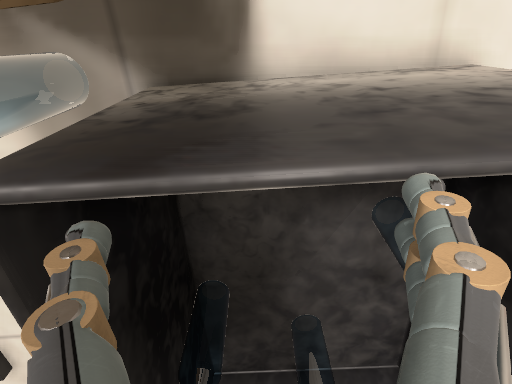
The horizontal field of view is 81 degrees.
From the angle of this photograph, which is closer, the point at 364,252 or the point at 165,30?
the point at 165,30

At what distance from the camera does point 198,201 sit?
1.529ft

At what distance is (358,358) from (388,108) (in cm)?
61.6

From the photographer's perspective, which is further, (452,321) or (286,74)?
(286,74)

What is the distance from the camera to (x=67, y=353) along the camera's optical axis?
0.063 metres

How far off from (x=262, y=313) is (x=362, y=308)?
0.628ft

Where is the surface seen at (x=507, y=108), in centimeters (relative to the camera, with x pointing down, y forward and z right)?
(-5.2, 18.6, 15.6)

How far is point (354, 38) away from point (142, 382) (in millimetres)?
460

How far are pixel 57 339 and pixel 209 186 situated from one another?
0.257ft

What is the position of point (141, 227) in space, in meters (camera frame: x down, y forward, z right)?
(0.039, 0.331, -0.126)

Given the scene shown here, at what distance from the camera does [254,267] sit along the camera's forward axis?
52.7cm

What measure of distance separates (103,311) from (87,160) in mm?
95

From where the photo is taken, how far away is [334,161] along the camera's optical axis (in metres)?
0.131

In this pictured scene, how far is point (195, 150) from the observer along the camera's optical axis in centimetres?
15.5

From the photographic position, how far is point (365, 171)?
12.9 cm

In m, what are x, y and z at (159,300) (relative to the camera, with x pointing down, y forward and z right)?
(0.134, 0.372, -0.119)

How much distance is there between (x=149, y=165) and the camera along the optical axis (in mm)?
141

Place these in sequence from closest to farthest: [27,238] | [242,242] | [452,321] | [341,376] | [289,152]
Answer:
[452,321]
[289,152]
[27,238]
[242,242]
[341,376]

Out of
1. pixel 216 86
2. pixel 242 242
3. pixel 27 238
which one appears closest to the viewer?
pixel 27 238

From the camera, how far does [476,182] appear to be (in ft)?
1.247

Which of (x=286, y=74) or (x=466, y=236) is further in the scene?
(x=286, y=74)

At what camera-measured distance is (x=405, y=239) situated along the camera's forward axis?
11.1 cm

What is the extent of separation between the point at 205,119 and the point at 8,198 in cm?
12.2
